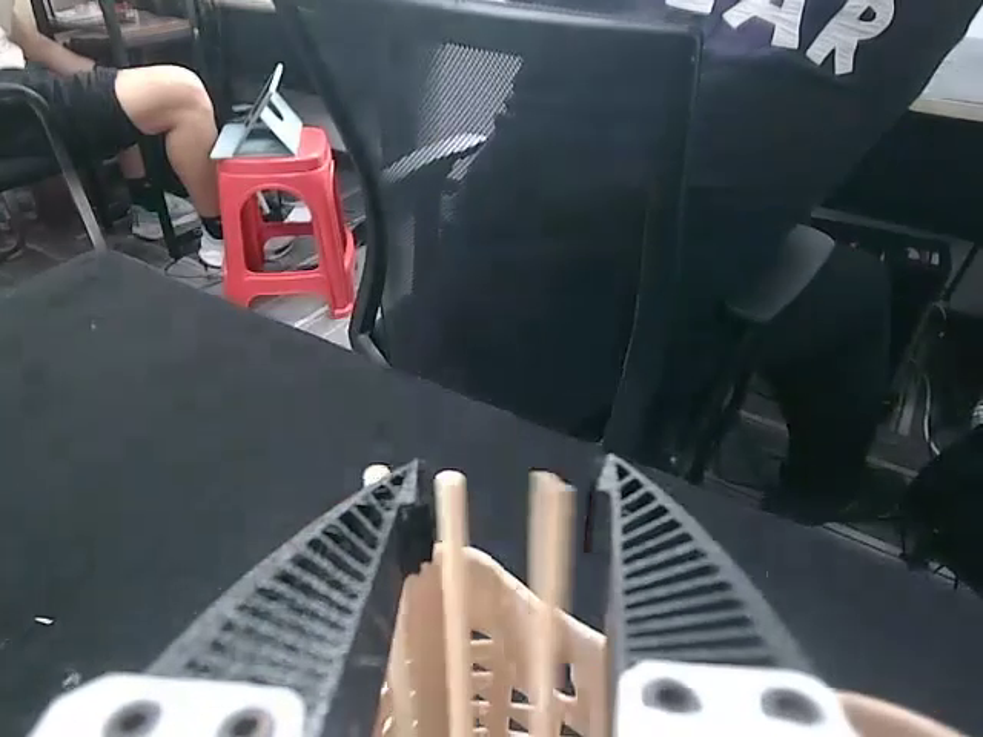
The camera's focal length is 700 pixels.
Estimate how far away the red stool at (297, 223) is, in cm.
152.4
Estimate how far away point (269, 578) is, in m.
0.095
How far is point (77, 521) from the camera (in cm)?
35.9
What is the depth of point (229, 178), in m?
1.475
